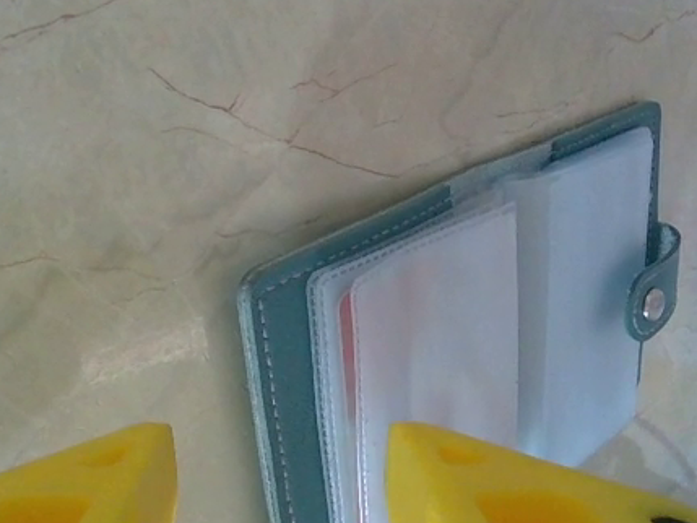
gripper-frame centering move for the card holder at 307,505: right: 1 centimeter; down: 4 centimeters
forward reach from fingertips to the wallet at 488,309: 5 centimeters
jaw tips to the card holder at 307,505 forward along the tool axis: 2 centimeters
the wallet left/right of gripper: right
